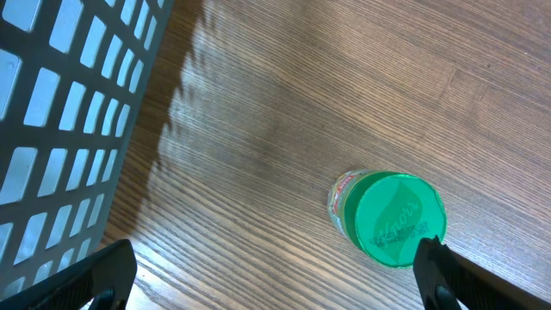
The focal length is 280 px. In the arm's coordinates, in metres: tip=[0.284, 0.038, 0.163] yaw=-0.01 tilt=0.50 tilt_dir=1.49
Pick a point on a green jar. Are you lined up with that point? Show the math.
Green jar: at (387, 212)
Going straight down, the gripper lands at: (267, 198)
Gap right in the picture ≈ 0.081 m
Gap up in the picture ≈ 0.000 m
Picture right, in the arm's axes = (cos(yaw), sin(yaw)) = (cos(-0.01), sin(-0.01)) = (1.000, -0.010)
Picture up, in the arm's axes = (-sin(yaw), cos(yaw)) = (0.010, 1.000)
Move = gap right * picture right + gap up * picture up = 0.081 * (1.000, -0.010) + 0.000 * (0.010, 1.000) = (0.081, -0.001) m
Target = tip + move = (0.284, 0.038) + (0.081, -0.001) = (0.365, 0.037) m
Length of the move = sqrt(0.081^2 + (-0.001)^2) = 0.081 m
Lined up (within 0.02 m)? 0.081 >= 0.02, so no
